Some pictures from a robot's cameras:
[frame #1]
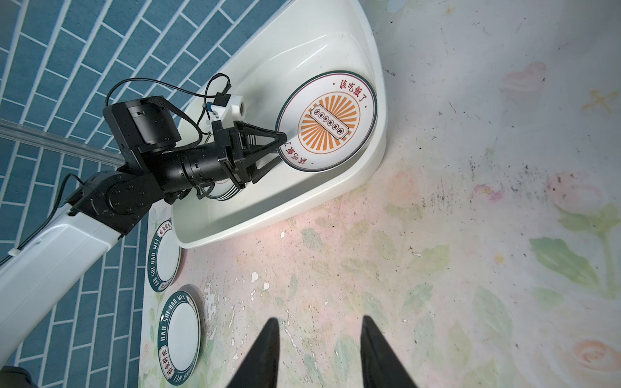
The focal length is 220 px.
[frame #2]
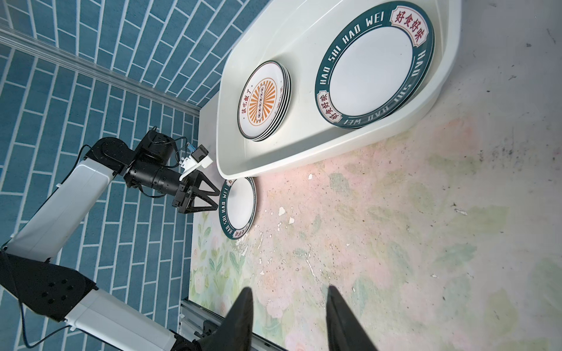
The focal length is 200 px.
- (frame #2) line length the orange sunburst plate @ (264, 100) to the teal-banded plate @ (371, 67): 24.8 cm
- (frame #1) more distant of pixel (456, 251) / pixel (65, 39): pixel (65, 39)
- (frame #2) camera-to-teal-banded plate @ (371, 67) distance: 31.7 cm
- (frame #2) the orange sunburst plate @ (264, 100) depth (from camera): 47.8 cm
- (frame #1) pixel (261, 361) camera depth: 6.9 cm
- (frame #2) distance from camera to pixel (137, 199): 68.5 cm
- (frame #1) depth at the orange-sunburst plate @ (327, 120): 37.6 cm
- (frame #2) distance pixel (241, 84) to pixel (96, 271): 66.2 cm
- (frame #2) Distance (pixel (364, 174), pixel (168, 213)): 72.6 cm
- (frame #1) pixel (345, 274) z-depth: 32.6 cm
